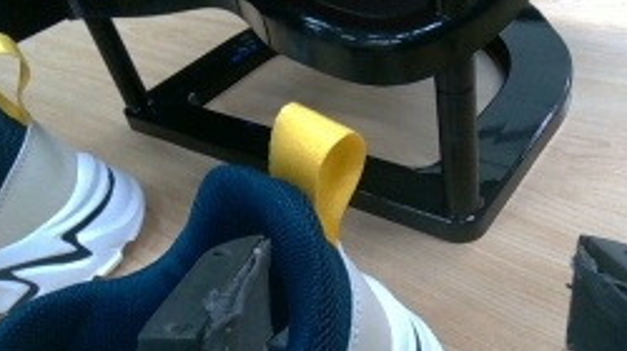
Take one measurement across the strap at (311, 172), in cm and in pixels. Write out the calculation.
Physical size ≈ 2.5 cm
Edges: (270, 158), (355, 188)
Size in pixels = sqrt((355 - 270)^2 + (188 - 158)^2) = 90 px
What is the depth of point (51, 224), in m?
0.251
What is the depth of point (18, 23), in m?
0.592
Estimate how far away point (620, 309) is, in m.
0.083
